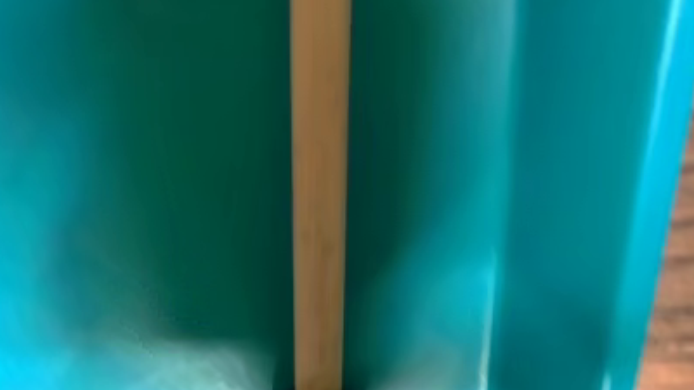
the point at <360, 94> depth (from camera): 3 in
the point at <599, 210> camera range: 3 in
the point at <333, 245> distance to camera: 3 in
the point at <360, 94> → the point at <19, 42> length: 2 in
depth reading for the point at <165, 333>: 3 in
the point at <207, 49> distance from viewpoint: 3 in
